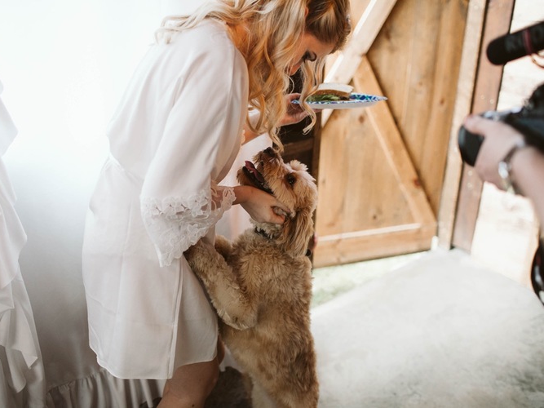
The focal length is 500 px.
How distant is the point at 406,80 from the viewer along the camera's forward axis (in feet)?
10.7

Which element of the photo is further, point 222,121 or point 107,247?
point 107,247

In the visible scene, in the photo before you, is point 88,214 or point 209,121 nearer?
point 209,121

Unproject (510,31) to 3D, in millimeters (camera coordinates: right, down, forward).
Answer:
(1445, -1047, 3002)

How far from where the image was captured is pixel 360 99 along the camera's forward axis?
6.79ft

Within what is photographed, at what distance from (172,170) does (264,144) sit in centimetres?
102

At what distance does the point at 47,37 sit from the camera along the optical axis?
168cm

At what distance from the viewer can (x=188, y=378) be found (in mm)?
1789

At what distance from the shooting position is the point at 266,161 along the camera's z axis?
1.75 metres

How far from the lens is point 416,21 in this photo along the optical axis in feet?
10.3

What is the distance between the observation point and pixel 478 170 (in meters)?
1.01

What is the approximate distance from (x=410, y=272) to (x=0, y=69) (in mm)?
2741

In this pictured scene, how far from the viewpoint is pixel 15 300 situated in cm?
168

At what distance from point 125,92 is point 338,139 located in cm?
192

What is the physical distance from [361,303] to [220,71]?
7.14 ft

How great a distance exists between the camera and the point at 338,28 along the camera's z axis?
1.53 m

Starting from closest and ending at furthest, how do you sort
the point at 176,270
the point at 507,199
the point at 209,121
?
the point at 209,121 → the point at 176,270 → the point at 507,199

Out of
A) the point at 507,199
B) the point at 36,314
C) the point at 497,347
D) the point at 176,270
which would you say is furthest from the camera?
the point at 507,199

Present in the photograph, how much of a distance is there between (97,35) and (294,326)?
1.26 meters

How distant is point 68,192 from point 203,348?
2.52ft

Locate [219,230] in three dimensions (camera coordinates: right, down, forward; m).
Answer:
(-0.24, 0.12, 2.30)

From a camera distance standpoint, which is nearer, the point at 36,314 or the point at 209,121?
the point at 209,121

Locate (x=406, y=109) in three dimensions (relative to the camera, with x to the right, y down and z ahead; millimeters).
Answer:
(915, -640, 3376)
